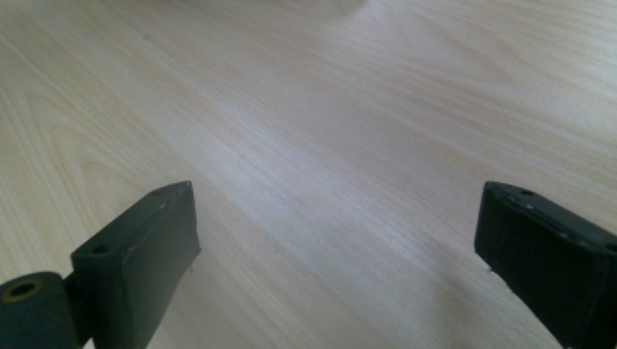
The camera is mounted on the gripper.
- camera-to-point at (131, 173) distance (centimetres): 15.4
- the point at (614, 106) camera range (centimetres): 13.4
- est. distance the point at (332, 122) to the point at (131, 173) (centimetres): 10.1
